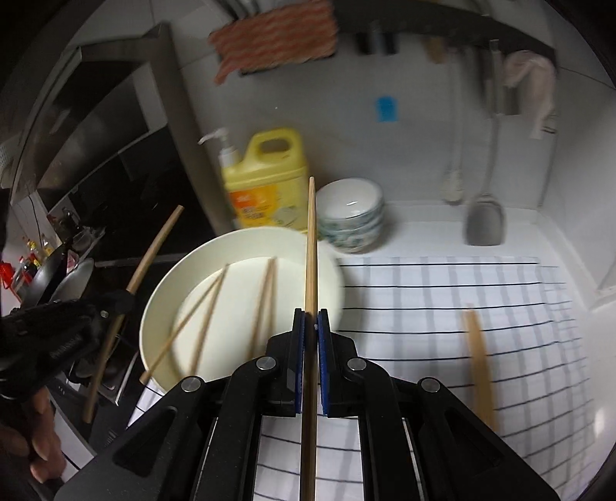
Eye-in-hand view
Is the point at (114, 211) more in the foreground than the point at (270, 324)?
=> nope
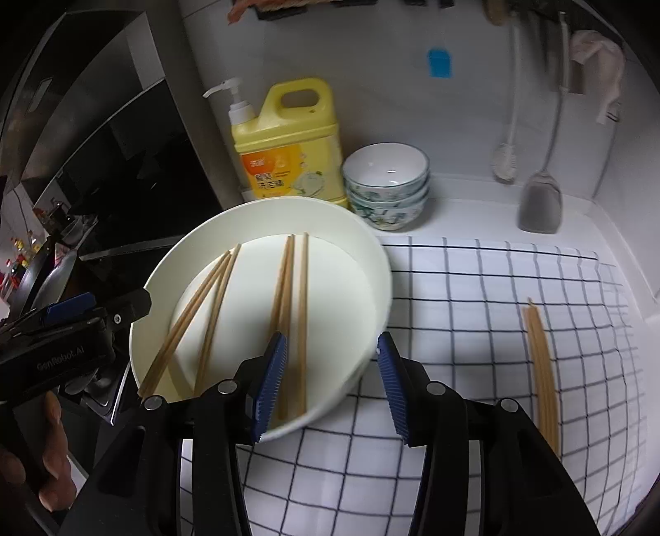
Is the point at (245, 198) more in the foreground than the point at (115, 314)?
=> nope
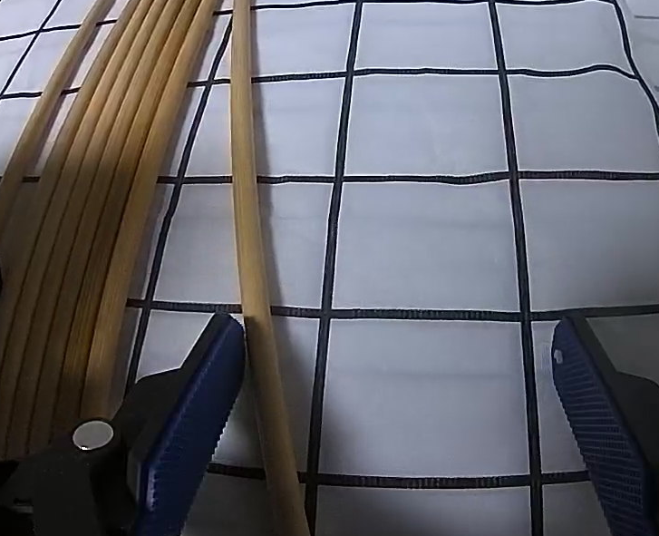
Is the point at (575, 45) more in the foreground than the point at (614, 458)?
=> nope
